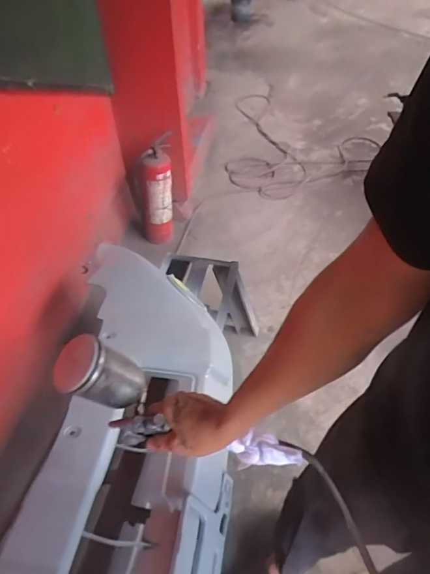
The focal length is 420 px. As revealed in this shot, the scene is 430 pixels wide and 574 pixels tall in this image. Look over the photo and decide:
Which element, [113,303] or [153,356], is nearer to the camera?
[153,356]

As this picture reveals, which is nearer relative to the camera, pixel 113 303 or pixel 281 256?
pixel 113 303

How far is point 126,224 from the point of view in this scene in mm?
1861

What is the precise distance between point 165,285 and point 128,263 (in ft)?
0.51

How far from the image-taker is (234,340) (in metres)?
1.57

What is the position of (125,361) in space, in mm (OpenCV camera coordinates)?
(-127, 106, 589)

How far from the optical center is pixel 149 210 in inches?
70.06

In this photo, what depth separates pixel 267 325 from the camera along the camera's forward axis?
163.2 centimetres

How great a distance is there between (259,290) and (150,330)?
0.90m

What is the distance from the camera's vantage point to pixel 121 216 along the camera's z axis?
1834mm

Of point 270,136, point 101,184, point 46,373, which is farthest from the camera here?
point 270,136

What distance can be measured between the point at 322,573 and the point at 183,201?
153.4 cm

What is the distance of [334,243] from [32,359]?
1.42 metres

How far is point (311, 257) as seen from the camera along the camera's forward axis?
1965 millimetres

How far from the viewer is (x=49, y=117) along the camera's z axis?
1.33m

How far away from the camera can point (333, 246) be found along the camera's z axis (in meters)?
2.01

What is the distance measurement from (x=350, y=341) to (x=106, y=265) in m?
0.93

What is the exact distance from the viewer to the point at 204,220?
6.834ft

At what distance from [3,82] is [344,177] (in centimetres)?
183.1

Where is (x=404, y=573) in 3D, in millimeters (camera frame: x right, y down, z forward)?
(286, 430, 626)

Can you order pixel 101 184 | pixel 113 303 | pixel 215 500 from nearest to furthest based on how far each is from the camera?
pixel 215 500
pixel 113 303
pixel 101 184

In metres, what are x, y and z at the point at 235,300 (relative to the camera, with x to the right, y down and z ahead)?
(0.073, 0.048, 1.480)
